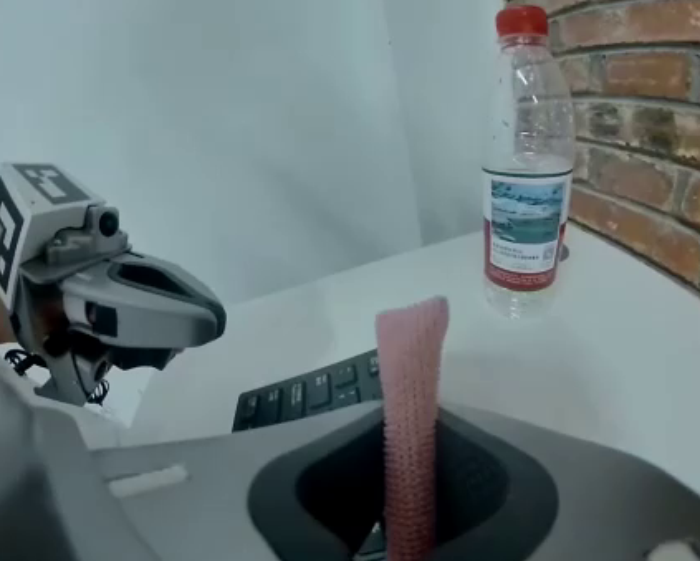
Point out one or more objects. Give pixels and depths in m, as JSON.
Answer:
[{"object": "pink cloth", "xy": [414, 361], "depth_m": 0.086}]

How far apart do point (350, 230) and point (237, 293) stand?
0.843ft

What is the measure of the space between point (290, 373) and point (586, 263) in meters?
0.34

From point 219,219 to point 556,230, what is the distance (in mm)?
505

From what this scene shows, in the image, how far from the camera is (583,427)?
9.7 centimetres

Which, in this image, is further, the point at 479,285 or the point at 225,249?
the point at 225,249

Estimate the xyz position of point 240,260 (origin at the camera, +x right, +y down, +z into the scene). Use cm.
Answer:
(-21.0, -3.7, 48.0)

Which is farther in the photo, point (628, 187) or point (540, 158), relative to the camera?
point (628, 187)

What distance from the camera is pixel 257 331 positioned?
0.30 meters

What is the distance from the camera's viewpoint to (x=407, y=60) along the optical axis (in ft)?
1.00

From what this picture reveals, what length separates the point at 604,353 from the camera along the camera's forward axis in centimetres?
12.2

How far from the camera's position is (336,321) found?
0.27 meters

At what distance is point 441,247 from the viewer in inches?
12.73

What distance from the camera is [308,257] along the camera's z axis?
19.05 inches

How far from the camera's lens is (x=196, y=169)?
1.360ft

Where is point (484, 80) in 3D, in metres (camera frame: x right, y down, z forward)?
(0.202, -0.337, 0.304)

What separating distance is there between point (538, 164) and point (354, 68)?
0.35 meters
